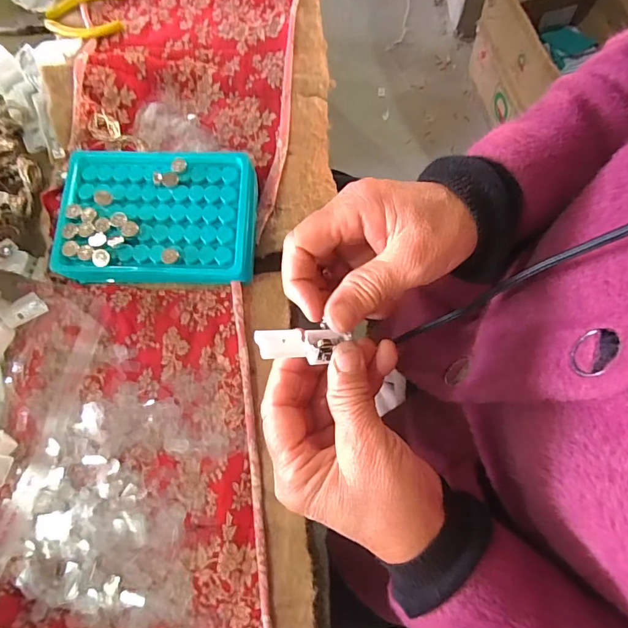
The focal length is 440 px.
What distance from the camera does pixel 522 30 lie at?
907 mm

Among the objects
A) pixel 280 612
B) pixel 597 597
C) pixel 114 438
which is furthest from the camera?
pixel 114 438

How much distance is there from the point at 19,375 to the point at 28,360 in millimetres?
12

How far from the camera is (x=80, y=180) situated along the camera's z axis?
1.105 ft

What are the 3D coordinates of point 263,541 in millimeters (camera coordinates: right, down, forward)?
(-32, 148, 282)

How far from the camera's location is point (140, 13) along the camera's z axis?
0.417 meters

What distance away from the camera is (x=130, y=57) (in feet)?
1.253

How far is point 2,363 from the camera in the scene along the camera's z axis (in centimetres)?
33.2

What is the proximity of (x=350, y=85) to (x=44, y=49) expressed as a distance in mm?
956

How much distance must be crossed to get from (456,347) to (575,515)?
17.8cm

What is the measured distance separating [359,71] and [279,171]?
3.380 feet

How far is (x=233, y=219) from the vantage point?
1.059 feet

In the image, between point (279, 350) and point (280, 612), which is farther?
point (280, 612)

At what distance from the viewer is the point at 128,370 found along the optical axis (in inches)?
12.76

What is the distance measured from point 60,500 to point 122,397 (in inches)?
2.95

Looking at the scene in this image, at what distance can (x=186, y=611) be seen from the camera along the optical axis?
0.276 m

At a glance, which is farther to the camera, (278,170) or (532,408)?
(278,170)

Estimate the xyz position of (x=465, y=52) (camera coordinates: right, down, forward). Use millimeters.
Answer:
(428, -732, 1229)

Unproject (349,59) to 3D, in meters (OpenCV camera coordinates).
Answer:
(0.101, -0.701, 1.227)

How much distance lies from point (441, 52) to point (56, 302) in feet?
4.189

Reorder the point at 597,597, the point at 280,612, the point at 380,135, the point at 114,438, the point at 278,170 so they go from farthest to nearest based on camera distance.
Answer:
1. the point at 380,135
2. the point at 278,170
3. the point at 114,438
4. the point at 280,612
5. the point at 597,597

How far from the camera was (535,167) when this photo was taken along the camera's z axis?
0.256 metres

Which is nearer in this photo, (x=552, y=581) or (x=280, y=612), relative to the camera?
(x=552, y=581)
